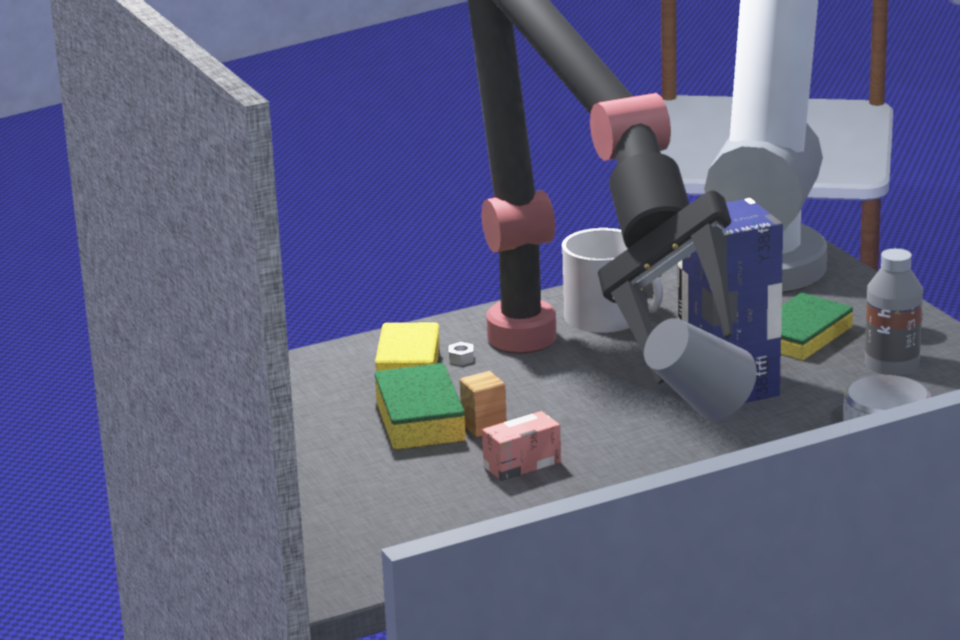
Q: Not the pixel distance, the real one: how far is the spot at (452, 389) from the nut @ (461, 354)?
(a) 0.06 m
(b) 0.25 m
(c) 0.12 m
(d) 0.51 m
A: c
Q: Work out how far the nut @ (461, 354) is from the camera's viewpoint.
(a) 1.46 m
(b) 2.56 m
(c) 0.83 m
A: b
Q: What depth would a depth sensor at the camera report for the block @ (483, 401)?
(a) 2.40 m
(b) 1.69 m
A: a
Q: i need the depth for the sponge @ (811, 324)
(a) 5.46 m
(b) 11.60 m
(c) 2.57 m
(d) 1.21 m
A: c
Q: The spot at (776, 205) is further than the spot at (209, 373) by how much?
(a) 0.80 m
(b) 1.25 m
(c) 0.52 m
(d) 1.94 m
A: c
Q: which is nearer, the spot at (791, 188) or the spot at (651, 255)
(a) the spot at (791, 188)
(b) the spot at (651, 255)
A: b
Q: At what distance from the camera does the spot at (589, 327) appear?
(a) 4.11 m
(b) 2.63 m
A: b
